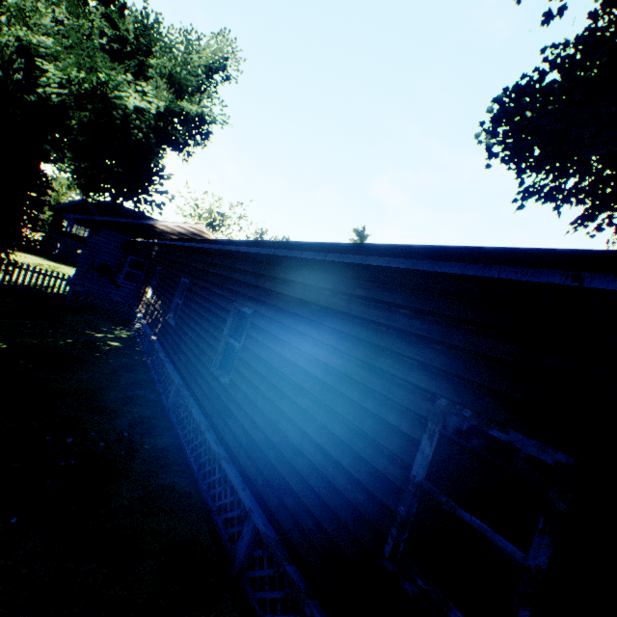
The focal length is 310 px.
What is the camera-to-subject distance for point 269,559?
486 cm

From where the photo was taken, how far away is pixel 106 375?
9477mm

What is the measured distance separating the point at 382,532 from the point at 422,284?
2.35 metres

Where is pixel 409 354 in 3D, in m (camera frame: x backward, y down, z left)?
(-3.16, 0.47, -1.03)

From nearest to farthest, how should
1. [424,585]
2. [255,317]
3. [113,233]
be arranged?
1. [424,585]
2. [255,317]
3. [113,233]

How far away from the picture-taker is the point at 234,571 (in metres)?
4.37

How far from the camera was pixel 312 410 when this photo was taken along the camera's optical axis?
402 centimetres

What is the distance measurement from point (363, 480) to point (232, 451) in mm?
2872

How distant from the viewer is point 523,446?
7.33ft

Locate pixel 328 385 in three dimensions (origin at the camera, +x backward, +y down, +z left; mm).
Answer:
(-3930, 976, -252)

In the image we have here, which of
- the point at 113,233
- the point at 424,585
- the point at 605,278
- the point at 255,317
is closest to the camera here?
the point at 605,278

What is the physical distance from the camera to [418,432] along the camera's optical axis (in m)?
2.86

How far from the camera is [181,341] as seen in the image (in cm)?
899

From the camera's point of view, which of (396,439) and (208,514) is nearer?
(396,439)

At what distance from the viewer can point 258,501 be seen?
4.37 m

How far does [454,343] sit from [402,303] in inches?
29.3

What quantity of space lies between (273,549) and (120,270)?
17733mm

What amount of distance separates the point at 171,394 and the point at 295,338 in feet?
18.1

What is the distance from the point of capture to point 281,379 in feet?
15.6

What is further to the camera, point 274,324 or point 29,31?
point 29,31

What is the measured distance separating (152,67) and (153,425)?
36.9m

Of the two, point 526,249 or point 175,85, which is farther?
point 175,85

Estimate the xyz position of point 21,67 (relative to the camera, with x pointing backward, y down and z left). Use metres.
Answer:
(-23.94, -18.74, 22.25)
